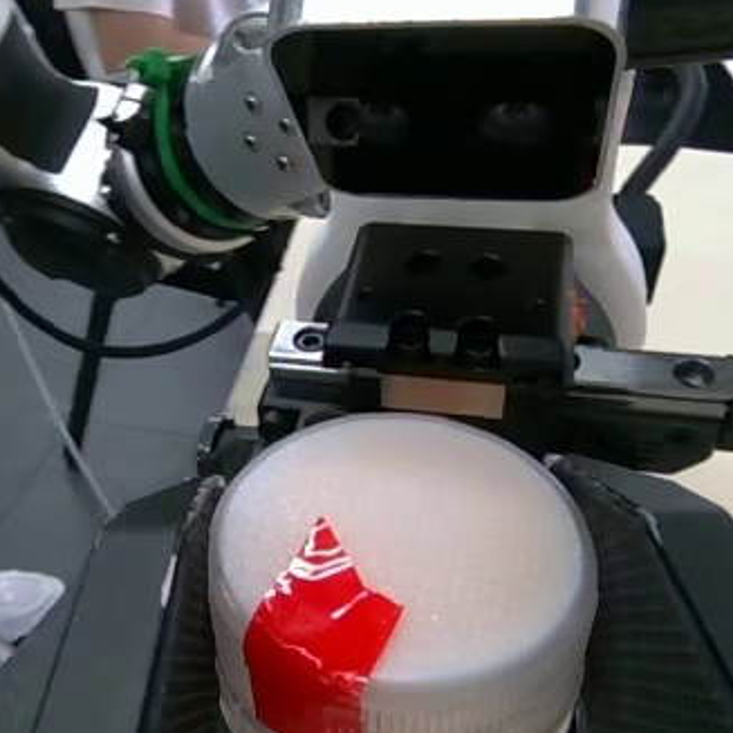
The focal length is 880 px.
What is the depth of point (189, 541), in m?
0.08
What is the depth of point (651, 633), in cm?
7.0
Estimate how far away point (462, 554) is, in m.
0.08
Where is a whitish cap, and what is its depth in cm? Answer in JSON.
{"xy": [393, 574], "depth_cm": 8.2}
